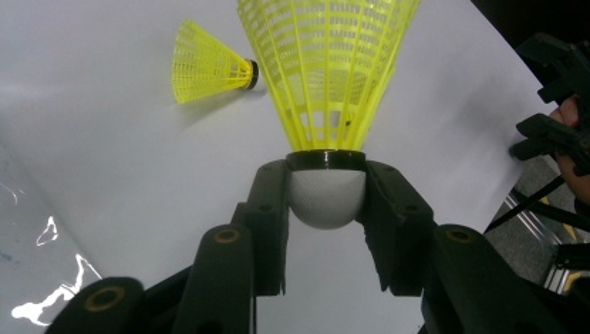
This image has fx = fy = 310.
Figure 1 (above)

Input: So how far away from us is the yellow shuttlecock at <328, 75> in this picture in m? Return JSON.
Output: {"result_m": 0.087}
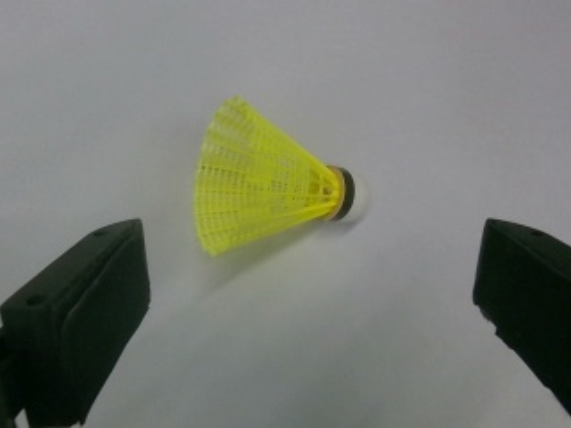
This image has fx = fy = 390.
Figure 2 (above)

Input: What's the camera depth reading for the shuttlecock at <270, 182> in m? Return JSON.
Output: {"result_m": 0.148}
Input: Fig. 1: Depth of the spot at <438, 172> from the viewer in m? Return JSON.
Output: {"result_m": 0.338}
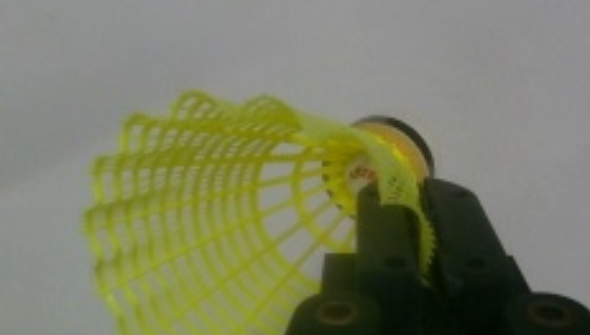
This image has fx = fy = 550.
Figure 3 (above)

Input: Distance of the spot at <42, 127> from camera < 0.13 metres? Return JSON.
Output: {"result": false}
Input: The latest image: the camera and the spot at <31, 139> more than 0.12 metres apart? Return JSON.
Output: {"result": true}
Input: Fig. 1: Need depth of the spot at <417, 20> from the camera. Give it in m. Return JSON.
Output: {"result_m": 0.402}
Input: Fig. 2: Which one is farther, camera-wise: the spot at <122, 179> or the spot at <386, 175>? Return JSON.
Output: {"result": "spot at <386, 175>"}
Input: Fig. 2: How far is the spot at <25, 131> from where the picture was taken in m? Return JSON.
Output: {"result_m": 0.173}
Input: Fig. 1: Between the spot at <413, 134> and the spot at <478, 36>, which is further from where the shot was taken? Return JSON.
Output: {"result": "spot at <478, 36>"}
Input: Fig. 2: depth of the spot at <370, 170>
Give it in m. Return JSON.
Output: {"result_m": 0.217}
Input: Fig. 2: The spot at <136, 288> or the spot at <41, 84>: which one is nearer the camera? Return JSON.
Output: {"result": "spot at <136, 288>"}
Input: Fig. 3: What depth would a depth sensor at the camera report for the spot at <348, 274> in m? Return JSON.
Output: {"result_m": 0.088}
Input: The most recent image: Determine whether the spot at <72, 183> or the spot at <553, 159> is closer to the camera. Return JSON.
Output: {"result": "spot at <72, 183>"}
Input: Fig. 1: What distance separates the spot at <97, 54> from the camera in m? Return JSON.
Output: {"result_m": 0.252}
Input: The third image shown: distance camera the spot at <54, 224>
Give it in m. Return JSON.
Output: {"result_m": 0.258}
